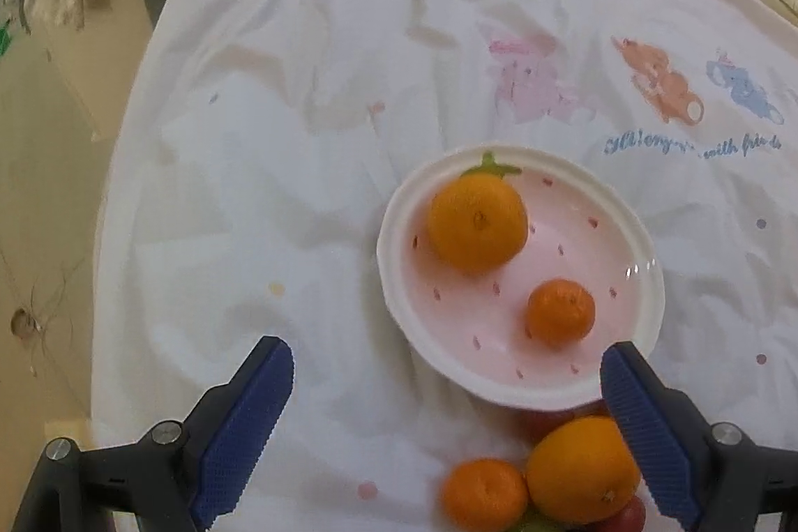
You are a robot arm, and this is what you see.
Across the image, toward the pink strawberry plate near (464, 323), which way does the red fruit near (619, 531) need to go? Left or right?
Left.
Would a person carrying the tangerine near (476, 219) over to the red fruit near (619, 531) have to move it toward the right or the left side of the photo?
Right.
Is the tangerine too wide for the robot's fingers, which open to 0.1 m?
No.
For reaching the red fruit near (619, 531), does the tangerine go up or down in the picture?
Down.
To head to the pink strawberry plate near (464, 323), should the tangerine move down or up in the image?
Down.
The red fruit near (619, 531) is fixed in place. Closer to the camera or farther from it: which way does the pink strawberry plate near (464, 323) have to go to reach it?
Closer.
